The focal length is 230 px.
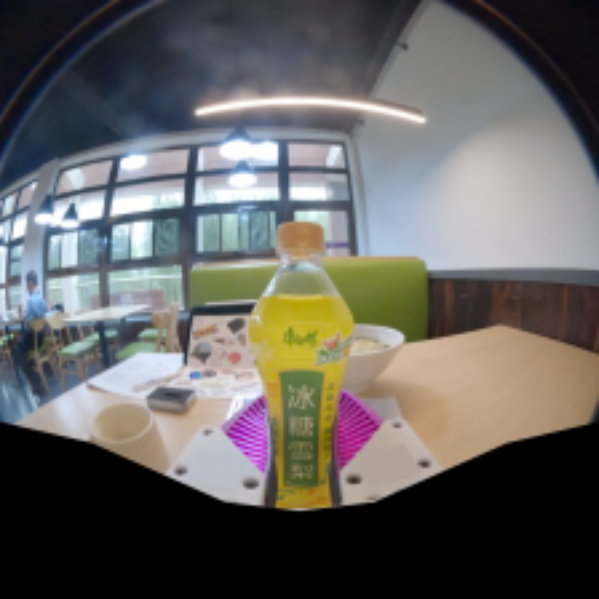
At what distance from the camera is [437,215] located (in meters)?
1.181

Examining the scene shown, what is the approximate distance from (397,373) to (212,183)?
3.268 m

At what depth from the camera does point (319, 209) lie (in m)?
2.967

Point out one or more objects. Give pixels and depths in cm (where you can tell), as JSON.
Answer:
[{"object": "white bowl", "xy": [373, 351]}, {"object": "pale wooden table", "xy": [509, 375]}, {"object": "white paper cup", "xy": [127, 429], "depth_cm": 18.0}, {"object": "flat notebook", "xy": [129, 378], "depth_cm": 41.5}]

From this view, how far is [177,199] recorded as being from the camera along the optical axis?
2714mm

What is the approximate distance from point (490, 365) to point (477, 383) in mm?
118

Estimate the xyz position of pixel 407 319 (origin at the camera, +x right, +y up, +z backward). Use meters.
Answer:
(0.640, -0.128, -1.296)

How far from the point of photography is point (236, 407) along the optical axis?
355mm

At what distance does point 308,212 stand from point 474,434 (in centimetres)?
305.8

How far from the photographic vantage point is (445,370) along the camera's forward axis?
1.378ft

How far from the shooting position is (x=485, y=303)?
2.605 feet

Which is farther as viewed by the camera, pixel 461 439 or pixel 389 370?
pixel 389 370

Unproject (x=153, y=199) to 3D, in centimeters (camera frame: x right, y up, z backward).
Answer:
(-209.8, 141.1, -261.2)

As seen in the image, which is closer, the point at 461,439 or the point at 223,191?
the point at 461,439

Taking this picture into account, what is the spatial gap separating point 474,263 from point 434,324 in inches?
18.62

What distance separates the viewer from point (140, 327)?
2398 mm

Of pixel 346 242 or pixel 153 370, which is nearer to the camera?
pixel 153 370

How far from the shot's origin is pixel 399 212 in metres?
1.667
